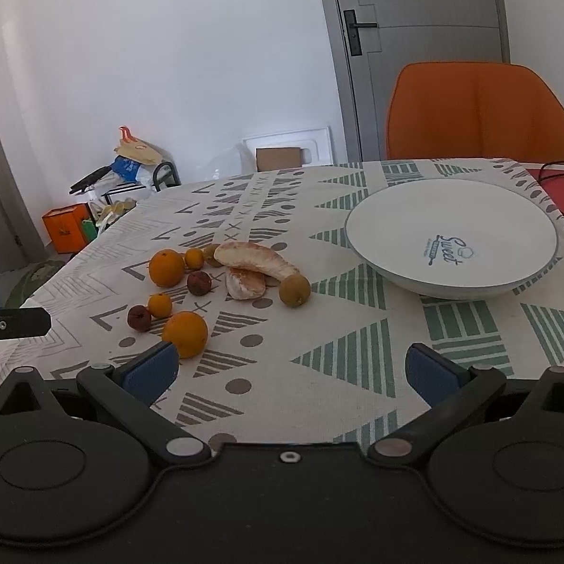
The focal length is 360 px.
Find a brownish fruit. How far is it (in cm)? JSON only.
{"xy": [294, 290], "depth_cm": 29.8}
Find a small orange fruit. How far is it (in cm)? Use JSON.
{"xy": [185, 328], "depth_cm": 26.5}
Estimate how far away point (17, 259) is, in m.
2.31
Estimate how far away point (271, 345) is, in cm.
27.2
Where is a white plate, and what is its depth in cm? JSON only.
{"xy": [440, 238], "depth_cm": 34.1}
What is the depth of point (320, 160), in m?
1.77
